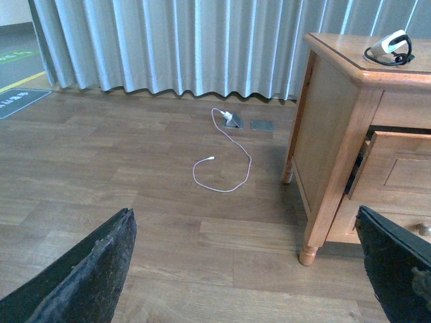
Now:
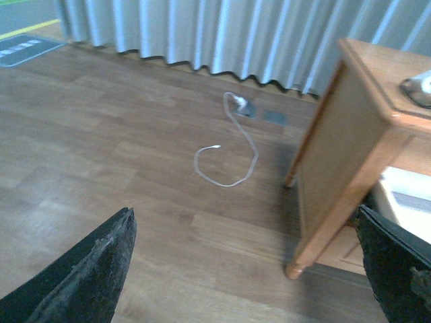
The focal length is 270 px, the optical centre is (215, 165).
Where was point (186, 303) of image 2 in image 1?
[207, 304]
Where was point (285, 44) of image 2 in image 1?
[259, 58]
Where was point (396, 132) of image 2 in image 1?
[369, 91]
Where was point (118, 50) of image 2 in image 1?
[104, 89]
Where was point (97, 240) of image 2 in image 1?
on the gripper
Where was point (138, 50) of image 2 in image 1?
[122, 87]
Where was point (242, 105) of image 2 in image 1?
[229, 119]
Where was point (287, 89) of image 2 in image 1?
[268, 99]
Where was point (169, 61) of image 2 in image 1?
[153, 91]
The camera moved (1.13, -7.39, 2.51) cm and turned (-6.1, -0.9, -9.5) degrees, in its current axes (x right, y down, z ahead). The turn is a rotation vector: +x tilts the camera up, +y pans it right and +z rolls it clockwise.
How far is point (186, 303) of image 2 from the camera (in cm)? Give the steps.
In image 1: (207, 304)
Lens distortion: small
Corrected for the turn = (207, 304) rotated by (6.1, 0.9, 9.5) degrees = (192, 267)
Shift in y = 267 - 303 = -36 px
Pixels from centre = 267 - 165 = 102 px
Depth = (focal length × move down - pixels from centre × move ahead) / shift = (270 × (-7.39) - 102 × 2.51) / (-36) = (-1995.3 - 256.02) / (-36) = -2251.32 / (-36) = 62.5 cm
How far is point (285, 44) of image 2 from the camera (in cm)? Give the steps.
In image 1: (259, 58)
Lens distortion: small
Corrected for the turn = (259, 58) rotated by (6.1, 0.9, 9.5) degrees = (286, 33)
Shift in y = 33 - 44 = -11 px
Pixels from centre = 33 - 165 = -132 px
Depth = (focal length × move down - pixels from centre × move ahead) / shift = (270 × (-7.39) - (-132) × 2.51) / (-11) = (-1995.3 - (-331.32)) / (-11) = -1663.98 / (-11) = 151.3 cm
